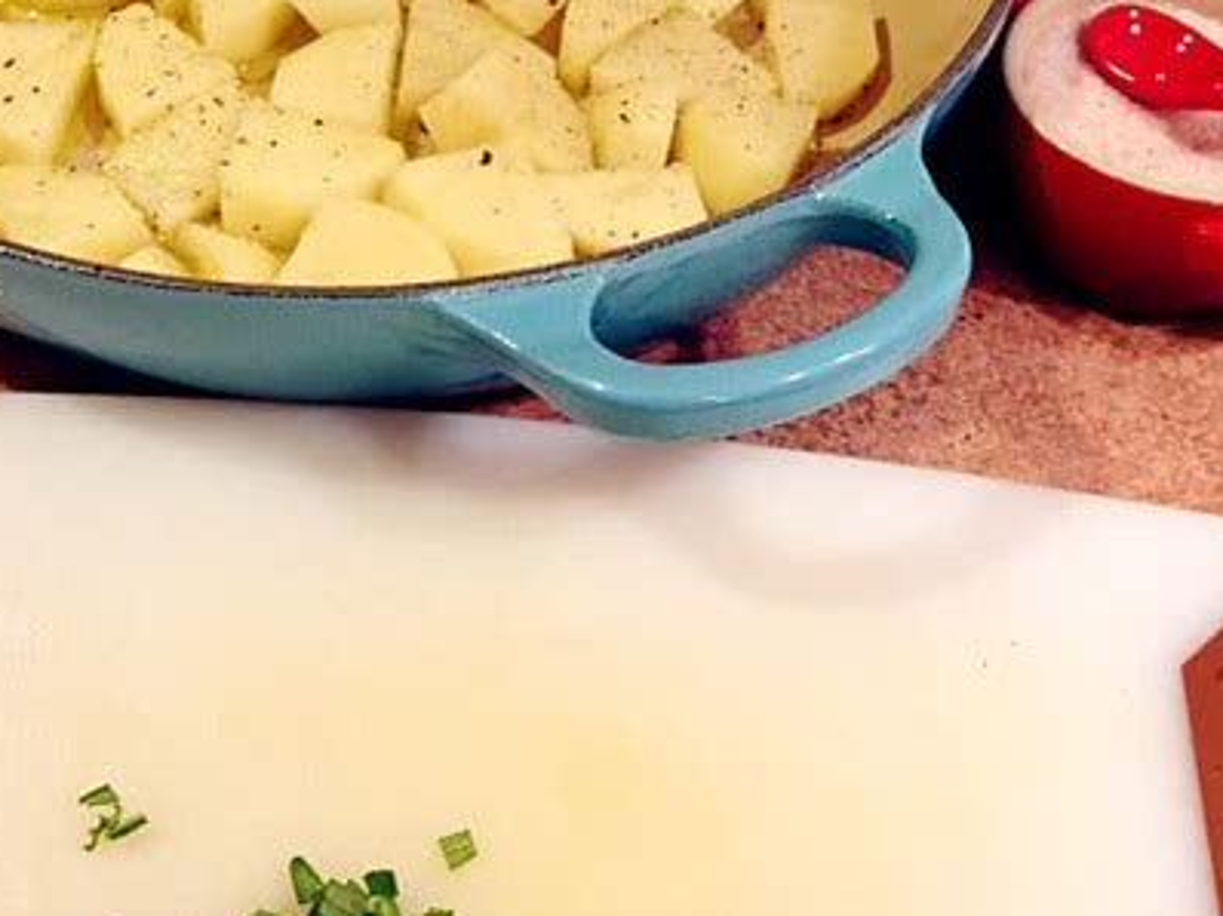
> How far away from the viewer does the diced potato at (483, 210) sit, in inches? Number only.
28.5
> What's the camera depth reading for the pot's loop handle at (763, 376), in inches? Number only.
25.3
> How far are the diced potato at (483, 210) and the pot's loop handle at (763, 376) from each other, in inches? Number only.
4.3
